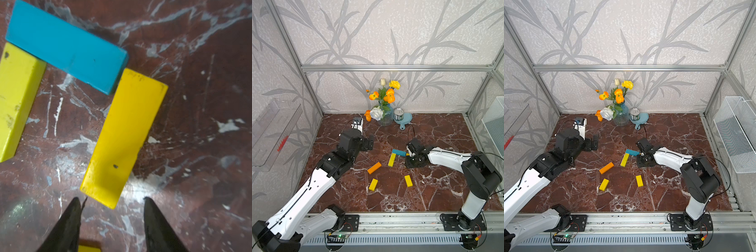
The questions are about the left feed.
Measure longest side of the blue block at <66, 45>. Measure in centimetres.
Approximately 9.2 centimetres.

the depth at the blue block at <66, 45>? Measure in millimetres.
About 106 millimetres from the camera.

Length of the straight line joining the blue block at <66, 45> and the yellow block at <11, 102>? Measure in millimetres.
62 millimetres or so.

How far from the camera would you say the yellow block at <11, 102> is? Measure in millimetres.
122 millimetres or so.

